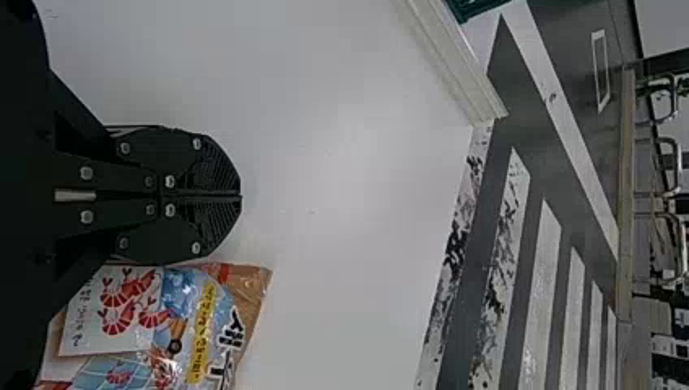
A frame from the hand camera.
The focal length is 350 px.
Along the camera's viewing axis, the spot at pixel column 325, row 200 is 11.0 in out.
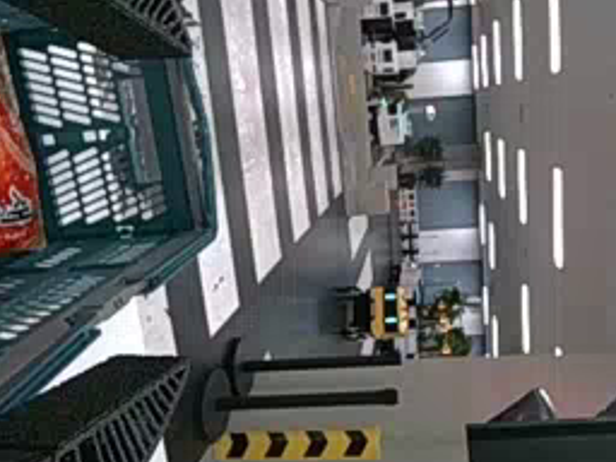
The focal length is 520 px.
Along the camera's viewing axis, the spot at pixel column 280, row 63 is 158.4 in out.
